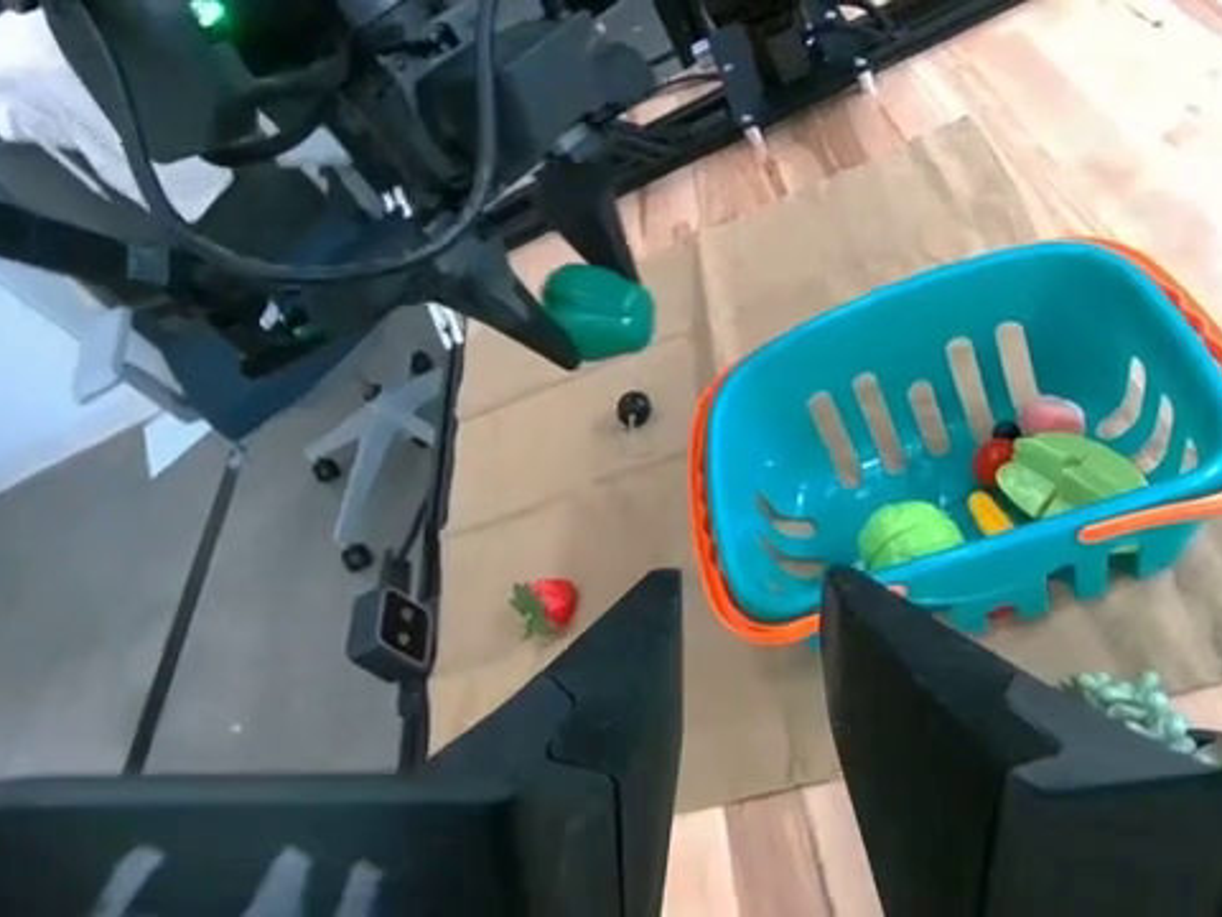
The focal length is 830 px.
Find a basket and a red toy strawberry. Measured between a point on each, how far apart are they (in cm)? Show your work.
Basket: at (846, 421), depth ≈ 47.1 cm
Red toy strawberry: at (546, 597), depth ≈ 50.7 cm
Difference in the image plane ≈ 20.6 cm
Depth difference = 50.7 - 47.1 = 3.6 cm
Total distance = √(difference in the image plane² + depth difference²) = √(20.6² + 3.6²) = 20.9 cm
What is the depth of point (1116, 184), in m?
0.542
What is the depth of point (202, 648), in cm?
209.2
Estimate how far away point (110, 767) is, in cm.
196.6
